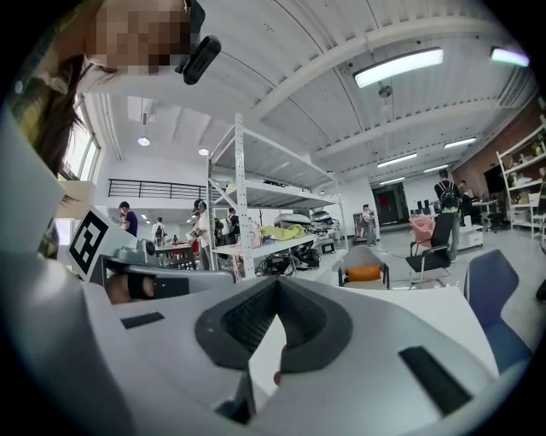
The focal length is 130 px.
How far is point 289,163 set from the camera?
1454 millimetres

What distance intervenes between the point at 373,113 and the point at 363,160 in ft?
7.172

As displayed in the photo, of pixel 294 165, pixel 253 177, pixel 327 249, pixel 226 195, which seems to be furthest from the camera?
pixel 327 249

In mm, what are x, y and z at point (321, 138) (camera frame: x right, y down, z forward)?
(981, -1682, 2554)

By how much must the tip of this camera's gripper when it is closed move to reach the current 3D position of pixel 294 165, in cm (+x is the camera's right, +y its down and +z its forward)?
(22.1, -63.9, 140.1)

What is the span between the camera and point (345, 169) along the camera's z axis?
171.51 inches

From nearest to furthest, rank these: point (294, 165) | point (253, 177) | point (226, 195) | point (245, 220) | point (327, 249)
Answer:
point (245, 220), point (226, 195), point (294, 165), point (253, 177), point (327, 249)

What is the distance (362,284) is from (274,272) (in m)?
0.938

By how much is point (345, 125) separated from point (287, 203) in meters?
2.112

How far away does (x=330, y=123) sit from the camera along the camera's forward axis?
208.8cm

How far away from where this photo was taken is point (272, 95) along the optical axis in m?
1.360

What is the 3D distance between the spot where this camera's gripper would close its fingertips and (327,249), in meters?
2.075

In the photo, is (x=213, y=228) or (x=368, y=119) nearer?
(x=213, y=228)

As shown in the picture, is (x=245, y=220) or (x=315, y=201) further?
(x=315, y=201)

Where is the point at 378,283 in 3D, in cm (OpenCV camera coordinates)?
(104.0, 71.8, 102.6)

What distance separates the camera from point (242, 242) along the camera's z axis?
691 mm

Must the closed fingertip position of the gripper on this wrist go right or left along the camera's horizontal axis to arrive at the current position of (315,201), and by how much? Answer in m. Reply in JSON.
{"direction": "right", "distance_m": 0.504}

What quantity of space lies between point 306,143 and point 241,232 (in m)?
2.793

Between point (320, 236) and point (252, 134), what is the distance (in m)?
1.122

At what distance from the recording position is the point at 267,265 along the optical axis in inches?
50.63

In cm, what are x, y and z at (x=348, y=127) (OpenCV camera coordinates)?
(147.0, -178.4, 216.3)

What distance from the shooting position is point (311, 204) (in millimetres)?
1918

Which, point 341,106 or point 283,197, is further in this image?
point 341,106

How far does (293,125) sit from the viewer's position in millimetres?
2119

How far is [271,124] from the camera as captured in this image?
2.009m

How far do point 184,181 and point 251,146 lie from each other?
6.324m

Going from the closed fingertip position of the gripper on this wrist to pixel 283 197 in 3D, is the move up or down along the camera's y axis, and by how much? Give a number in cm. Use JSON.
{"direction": "up", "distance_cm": 21.4}
